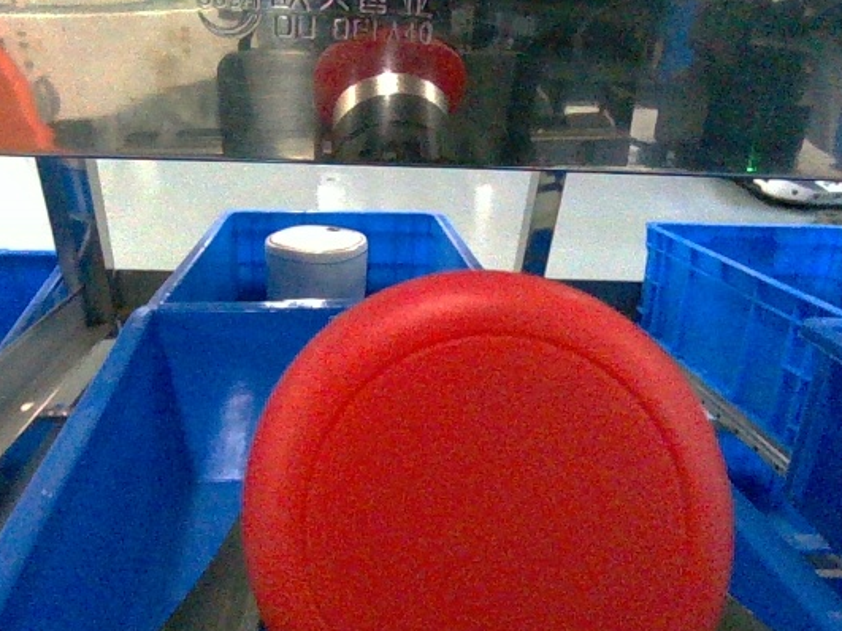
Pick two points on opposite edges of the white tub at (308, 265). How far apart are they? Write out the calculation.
Actual size ≈ 13.7 cm
Edge pixels: (265, 265), (367, 265)
Size in pixels = 367 - 265 = 102 px
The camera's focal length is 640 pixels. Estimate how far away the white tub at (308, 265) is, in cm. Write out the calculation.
Distance from the camera = focal length × actual size / size in pixels = 640 × 13.7 / 102 = 86.0 cm
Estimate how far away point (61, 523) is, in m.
0.306
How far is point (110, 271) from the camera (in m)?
0.913
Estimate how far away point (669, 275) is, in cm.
89.2
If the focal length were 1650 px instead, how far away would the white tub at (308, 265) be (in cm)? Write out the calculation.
Distance from the camera = focal length × actual size / size in pixels = 1650 × 13.7 / 102 = 221.6 cm
